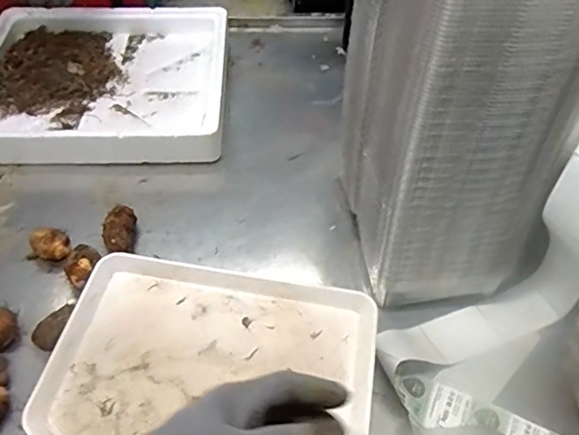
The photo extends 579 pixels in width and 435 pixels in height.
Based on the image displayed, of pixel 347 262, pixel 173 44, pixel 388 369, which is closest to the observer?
pixel 388 369

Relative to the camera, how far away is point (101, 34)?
1.11 m

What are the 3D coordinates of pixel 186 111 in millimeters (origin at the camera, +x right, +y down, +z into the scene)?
(-178, -182, 919)

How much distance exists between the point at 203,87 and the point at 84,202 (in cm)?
30.8

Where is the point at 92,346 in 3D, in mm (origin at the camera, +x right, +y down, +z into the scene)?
(-193, 127, 523)

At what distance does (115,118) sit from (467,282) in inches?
25.33

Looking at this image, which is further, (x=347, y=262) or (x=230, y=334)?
(x=347, y=262)

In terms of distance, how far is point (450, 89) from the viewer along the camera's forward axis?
0.46 m

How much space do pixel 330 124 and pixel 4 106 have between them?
0.59 metres

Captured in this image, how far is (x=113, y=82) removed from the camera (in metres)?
1.00

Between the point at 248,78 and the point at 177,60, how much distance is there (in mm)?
143

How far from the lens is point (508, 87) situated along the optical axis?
1.510 ft

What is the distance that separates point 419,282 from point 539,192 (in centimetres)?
17.0

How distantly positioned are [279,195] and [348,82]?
20.5 cm

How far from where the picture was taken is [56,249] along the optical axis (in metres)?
0.72

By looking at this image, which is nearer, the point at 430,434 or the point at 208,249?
the point at 430,434

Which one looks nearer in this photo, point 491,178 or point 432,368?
point 491,178

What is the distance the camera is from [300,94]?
101.0 centimetres

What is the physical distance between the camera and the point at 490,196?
556 millimetres

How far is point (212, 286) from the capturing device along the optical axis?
1.880 ft

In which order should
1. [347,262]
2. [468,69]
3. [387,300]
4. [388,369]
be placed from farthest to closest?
1. [347,262]
2. [387,300]
3. [388,369]
4. [468,69]

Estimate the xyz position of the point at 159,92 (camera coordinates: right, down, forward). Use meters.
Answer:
(-0.240, -0.231, 0.979)

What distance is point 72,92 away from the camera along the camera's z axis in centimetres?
96.4
